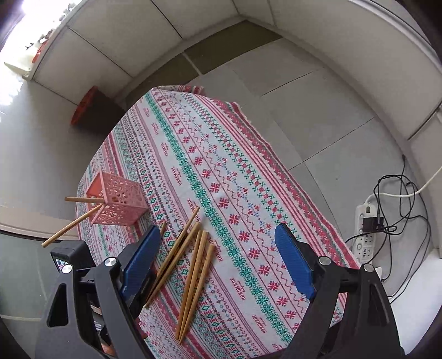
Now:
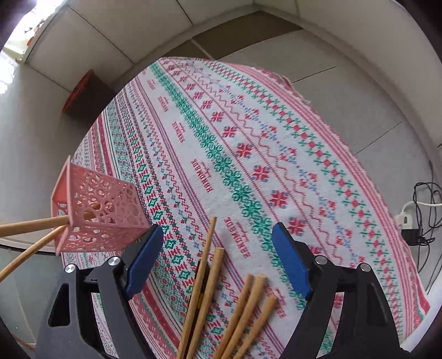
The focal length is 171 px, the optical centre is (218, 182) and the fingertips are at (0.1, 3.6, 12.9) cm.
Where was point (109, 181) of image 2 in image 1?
[124, 181]
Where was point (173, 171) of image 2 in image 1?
[161, 174]
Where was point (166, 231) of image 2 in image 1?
[158, 209]
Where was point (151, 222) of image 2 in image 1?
[149, 205]
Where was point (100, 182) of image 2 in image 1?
[119, 182]
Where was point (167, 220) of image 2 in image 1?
[158, 203]
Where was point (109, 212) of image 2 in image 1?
[125, 198]
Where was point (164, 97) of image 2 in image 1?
[155, 124]
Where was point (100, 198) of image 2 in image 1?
[120, 190]
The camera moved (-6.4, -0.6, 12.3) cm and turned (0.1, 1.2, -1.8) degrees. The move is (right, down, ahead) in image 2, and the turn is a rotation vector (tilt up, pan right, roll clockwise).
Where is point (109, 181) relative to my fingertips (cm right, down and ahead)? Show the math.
In image 1: (124, 181)
Lens distortion: too large to triangulate
Estimated depth ≈ 16.5 cm
Right of the camera ≈ -12.3 cm
Down from the camera ≈ -0.2 cm
From the fingertips = (right, down, depth) − fingertips = (-12.3, -0.2, 16.5) − (0.1, 3.6, 12.9) = (-12.4, -3.8, 3.6) cm
Between the fingers? no
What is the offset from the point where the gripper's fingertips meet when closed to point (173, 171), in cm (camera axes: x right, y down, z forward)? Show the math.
In image 1: (161, 174)
Lens distortion: too large to triangulate
Estimated depth ≈ 19.1 cm
Right of the camera ≈ -5.2 cm
Down from the camera ≈ -1.2 cm
From the fingertips = (right, down, depth) − fingertips = (-5.2, -1.2, 19.1) − (0.1, 3.6, 12.9) = (-5.3, -4.8, 6.2) cm
Between the fingers? no
